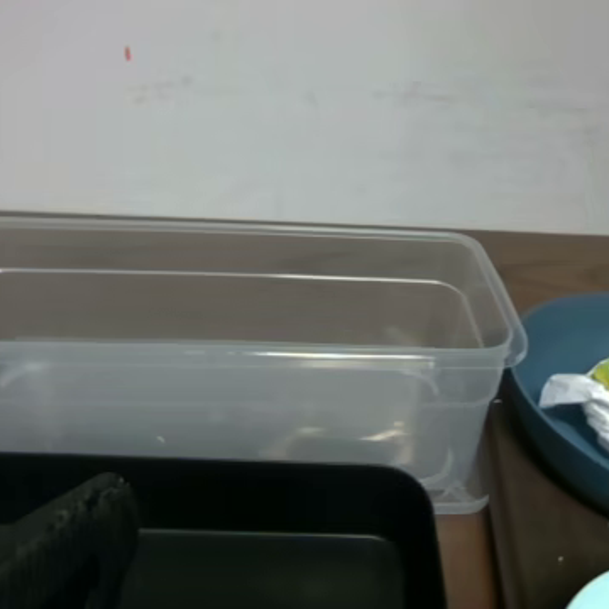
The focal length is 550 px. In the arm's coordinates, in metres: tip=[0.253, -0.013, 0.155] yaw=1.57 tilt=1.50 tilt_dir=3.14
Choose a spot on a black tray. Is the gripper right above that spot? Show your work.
Black tray: pixel (296, 535)
Going straight down, the gripper lands: below the image
Error right in the image ≈ -0.023 m
Error up in the image ≈ 0.112 m
Image right, in the arm's axes = (cos(yaw), sin(yaw)) = (cos(1.57), sin(1.57)) = (0.001, 1.000)
Image up, in the arm's axes = (-sin(yaw), cos(yaw)) = (-1.000, 0.001)
Move = error right × image right + error up × image up = -0.023 × (0.001, 1.000) + 0.112 × (-1.000, 0.001) = (-0.112, -0.023) m
Target = tip + move = (0.253, -0.013) + (-0.112, -0.023) = (0.141, -0.036) m
Distance to move = √((-0.112)² + (-0.023)²) = 0.114 m
Lined up (within 0.02 m)? 0.114 ≥ 0.02, so no
